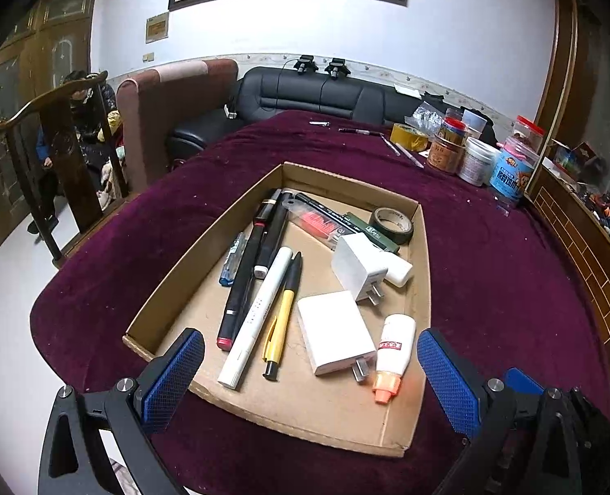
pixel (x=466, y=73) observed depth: 110.8 centimeters
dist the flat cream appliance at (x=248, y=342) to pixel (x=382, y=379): not in the image
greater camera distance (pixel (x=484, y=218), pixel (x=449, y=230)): pixel (x=484, y=218)
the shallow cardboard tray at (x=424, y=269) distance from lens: 21.9 centimeters
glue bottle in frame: yes
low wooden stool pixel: not in the image
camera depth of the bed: no bed visible
